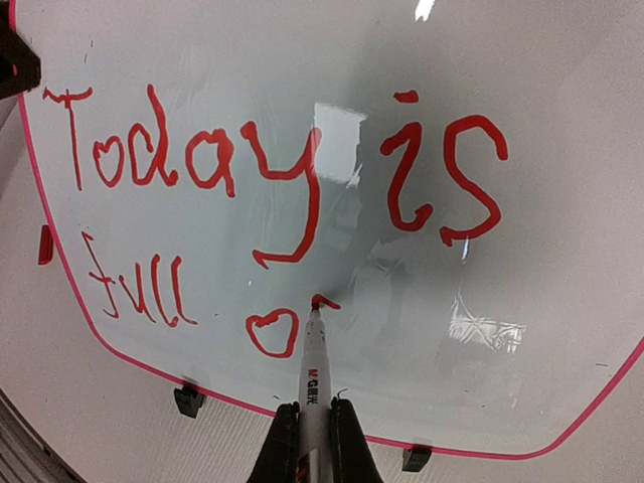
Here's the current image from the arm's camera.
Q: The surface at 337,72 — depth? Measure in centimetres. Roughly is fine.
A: Approximately 10 cm
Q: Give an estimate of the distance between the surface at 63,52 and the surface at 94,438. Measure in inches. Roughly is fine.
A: Approximately 12 in
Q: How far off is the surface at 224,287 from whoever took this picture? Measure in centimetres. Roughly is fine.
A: Approximately 16 cm
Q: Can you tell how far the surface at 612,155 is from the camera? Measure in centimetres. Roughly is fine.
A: Approximately 9 cm
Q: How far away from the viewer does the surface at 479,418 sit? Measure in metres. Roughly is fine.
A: Approximately 0.17 m
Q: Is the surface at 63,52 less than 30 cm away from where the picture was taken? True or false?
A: True
